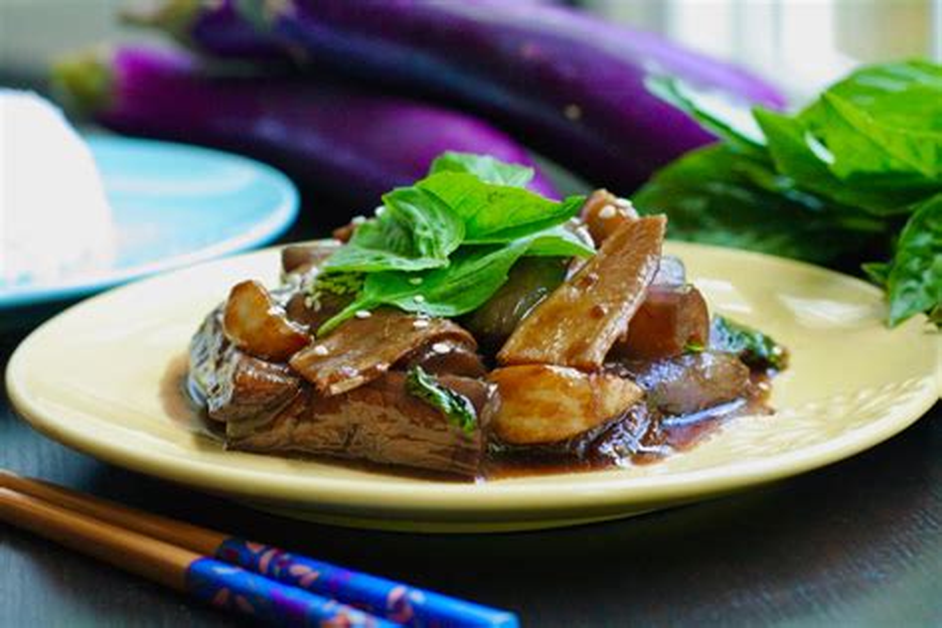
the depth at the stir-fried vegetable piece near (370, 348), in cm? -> 56.7
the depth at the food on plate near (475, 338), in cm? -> 59.0
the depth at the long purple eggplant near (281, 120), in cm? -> 99.7
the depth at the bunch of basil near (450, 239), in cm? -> 59.4
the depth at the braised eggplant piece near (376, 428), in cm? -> 55.8
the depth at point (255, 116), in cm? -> 101.4
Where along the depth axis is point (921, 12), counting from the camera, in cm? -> 98.6
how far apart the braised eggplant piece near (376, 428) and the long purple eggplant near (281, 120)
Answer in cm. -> 45.7
